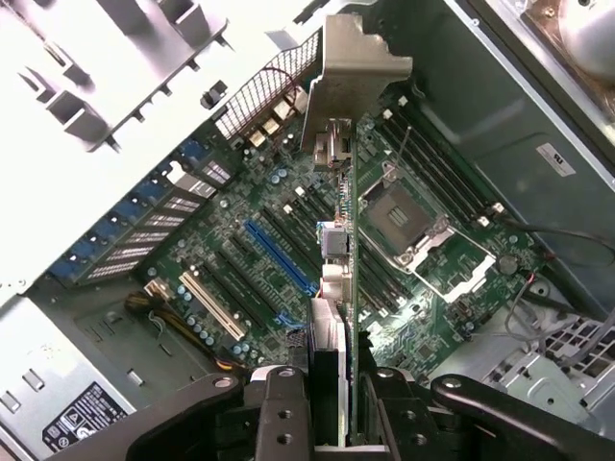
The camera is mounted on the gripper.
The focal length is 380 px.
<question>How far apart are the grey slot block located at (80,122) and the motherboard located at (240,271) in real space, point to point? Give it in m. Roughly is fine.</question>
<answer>Estimated: 0.21 metres.</answer>
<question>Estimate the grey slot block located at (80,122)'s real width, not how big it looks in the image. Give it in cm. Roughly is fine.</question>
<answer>About 3 centimetres across.</answer>
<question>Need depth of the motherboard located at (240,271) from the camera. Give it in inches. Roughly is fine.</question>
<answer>The motherboard located at (240,271) sits about 15 inches away.</answer>
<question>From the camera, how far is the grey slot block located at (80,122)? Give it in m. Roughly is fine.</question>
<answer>0.36 metres or so.</answer>
